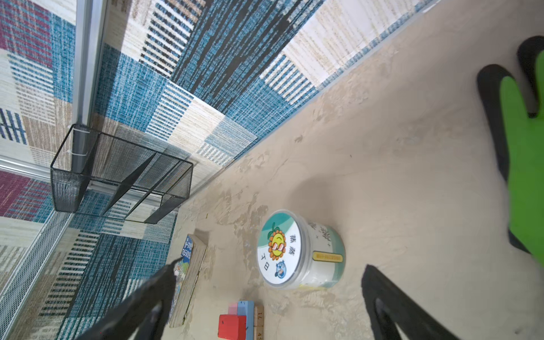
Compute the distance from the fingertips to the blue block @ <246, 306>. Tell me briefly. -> Looks like 28.0 cm.
